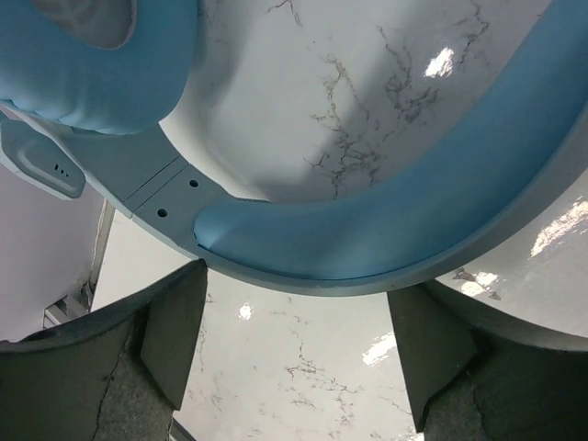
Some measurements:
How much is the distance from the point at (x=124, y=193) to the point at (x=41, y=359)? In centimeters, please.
Approx. 10 centimeters.

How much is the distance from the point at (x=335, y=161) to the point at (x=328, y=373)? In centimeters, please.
Approx. 13 centimeters.

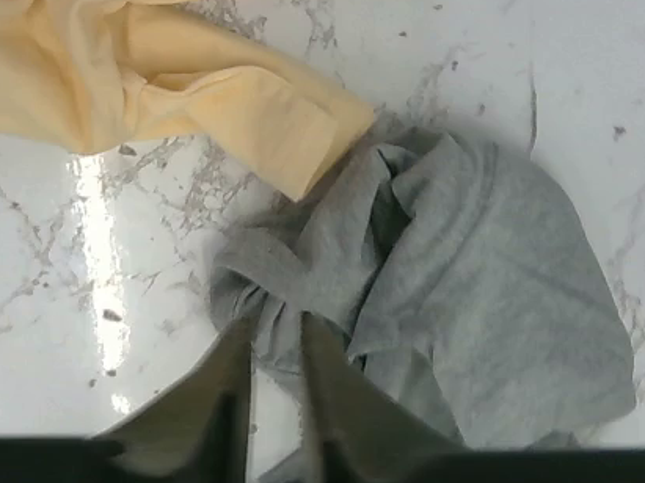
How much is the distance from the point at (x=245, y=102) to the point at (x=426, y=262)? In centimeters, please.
Approx. 11 centimeters.

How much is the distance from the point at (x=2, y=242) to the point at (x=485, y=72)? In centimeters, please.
Approx. 27 centimeters.

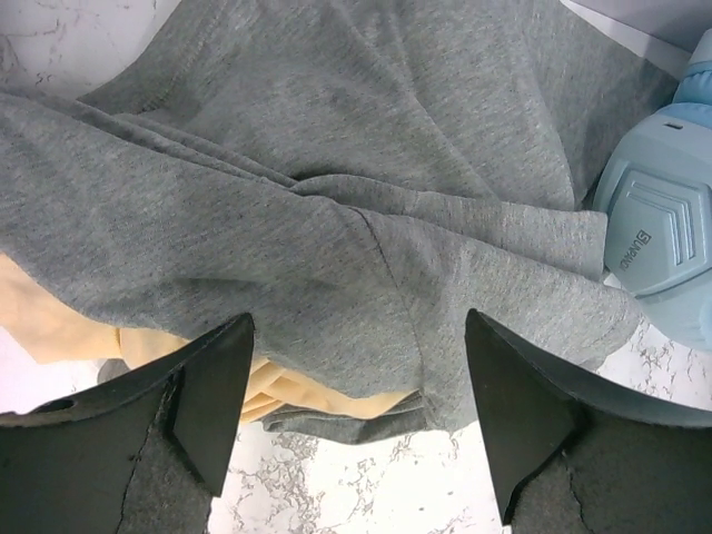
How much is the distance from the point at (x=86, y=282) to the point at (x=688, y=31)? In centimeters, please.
Approx. 36 centimeters.

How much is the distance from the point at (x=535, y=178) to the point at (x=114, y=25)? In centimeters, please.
Approx. 22 centimeters.

